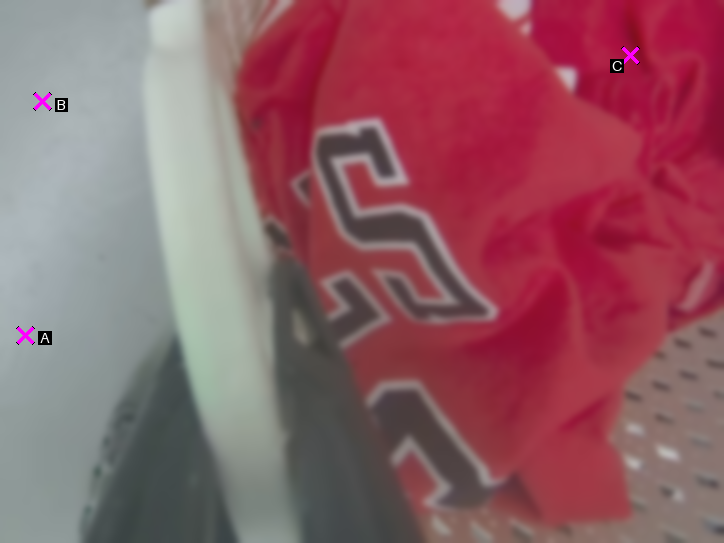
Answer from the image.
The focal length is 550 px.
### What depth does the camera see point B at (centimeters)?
32.0 cm

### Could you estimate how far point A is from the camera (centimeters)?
36.5 cm

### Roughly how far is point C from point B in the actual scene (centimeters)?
32.5 cm

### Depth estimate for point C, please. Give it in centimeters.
22.8 cm

